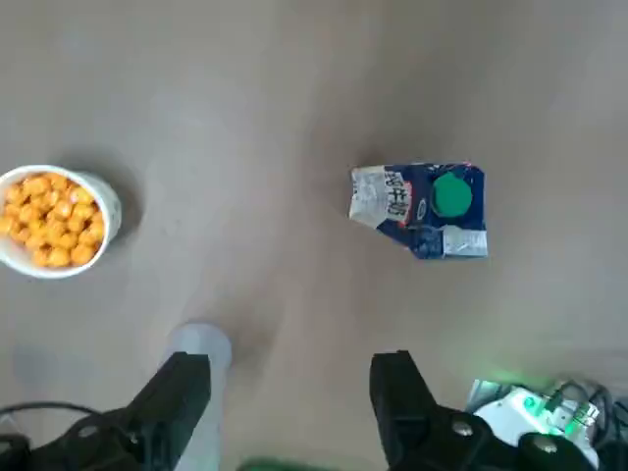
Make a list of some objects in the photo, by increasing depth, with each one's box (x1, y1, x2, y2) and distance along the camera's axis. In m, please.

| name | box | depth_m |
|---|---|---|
| green object | [432, 172, 473, 218] | 0.309 |
| orange snack ball | [5, 183, 27, 205] | 0.383 |
| orange snack ball | [23, 177, 52, 195] | 0.384 |
| orange snack ball | [0, 216, 19, 235] | 0.384 |
| orange snack ball | [4, 203, 21, 218] | 0.386 |
| orange snack ball | [28, 219, 46, 235] | 0.386 |
| orange snack ball | [19, 204, 42, 224] | 0.387 |
| white bowl | [0, 165, 122, 279] | 0.388 |
| orange snack ball | [45, 173, 70, 191] | 0.388 |
| orange snack ball | [52, 200, 73, 219] | 0.390 |
| orange snack ball | [10, 225, 30, 243] | 0.391 |
| orange snack ball | [47, 247, 70, 268] | 0.392 |
| orange snack ball | [26, 234, 46, 251] | 0.393 |
| orange snack ball | [70, 186, 94, 204] | 0.393 |
| orange snack ball | [31, 247, 51, 267] | 0.394 |
| orange snack ball | [57, 233, 78, 250] | 0.394 |
| orange snack ball | [71, 244, 96, 265] | 0.396 |
| orange snack ball | [67, 217, 85, 234] | 0.396 |
| orange snack ball | [72, 203, 95, 220] | 0.396 |
| orange snack ball | [86, 222, 105, 242] | 0.401 |

